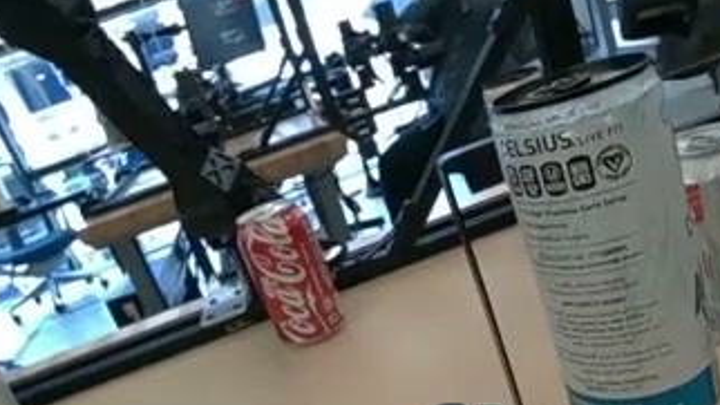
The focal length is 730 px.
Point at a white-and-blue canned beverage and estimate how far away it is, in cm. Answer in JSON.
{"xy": [584, 139], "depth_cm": 22.8}
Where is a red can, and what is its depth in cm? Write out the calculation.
Position in the image: (282, 251)
Edge pixels: (262, 207), (317, 341)
Apparent size = sqrt((317 - 262)**2 + (341 - 207)**2) = 145 px
Actual size ~ 13.3 cm
Depth = focal length * actual size / apparent size = 730 * 13.3 / 145 = 67.0 cm
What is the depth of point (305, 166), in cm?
231.2
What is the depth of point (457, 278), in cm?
72.9
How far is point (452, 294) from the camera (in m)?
0.69
